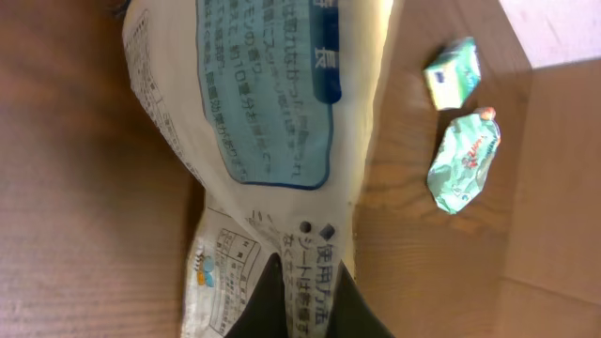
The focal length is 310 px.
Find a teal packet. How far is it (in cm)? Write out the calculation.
Pixel: (457, 173)
Opposite edges: (443, 209), (485, 108)
Apparent span = sqrt((485 - 443)^2 + (209 - 108)^2) = 109 px
True span: about 12.4 cm
Depth = focal length * true span / apparent span = 310 * 12.4 / 109 = 35.3 cm
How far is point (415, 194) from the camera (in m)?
0.333
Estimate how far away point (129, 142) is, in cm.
14.7
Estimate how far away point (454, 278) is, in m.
0.419
